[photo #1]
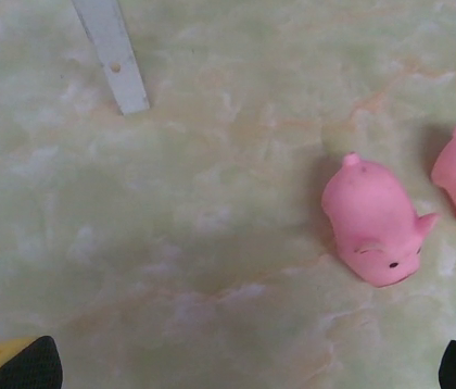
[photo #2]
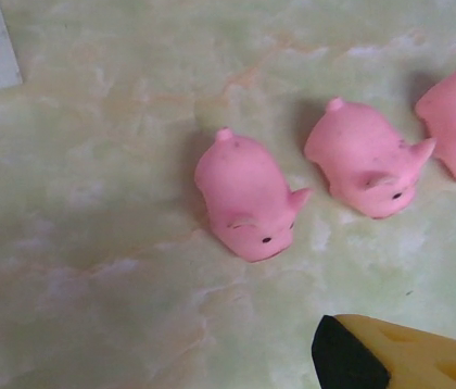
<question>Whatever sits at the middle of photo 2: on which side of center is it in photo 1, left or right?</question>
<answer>Right.</answer>
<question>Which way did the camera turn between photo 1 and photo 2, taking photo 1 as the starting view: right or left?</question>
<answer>Right.</answer>
